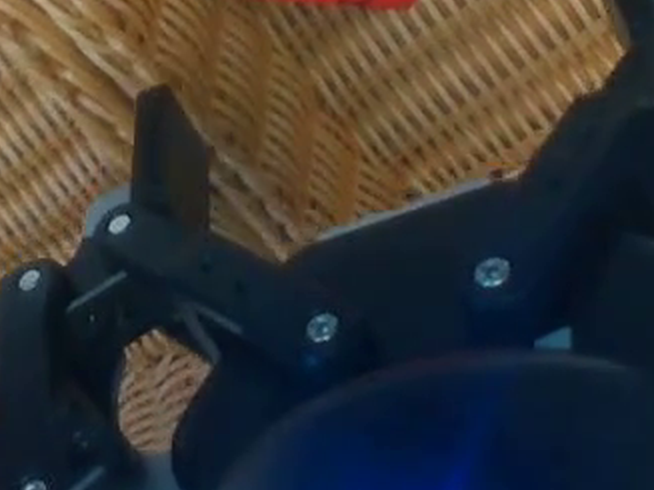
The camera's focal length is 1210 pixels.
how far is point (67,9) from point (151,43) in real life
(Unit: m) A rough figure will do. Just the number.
0.03
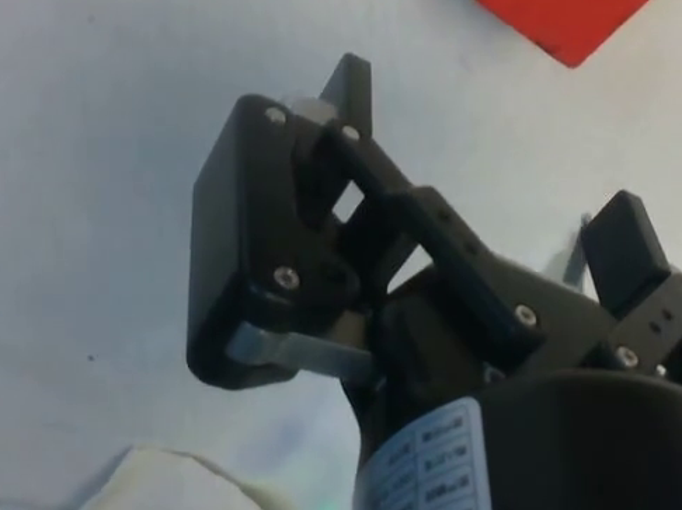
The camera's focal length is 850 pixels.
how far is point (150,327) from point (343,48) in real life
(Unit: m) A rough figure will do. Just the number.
0.21
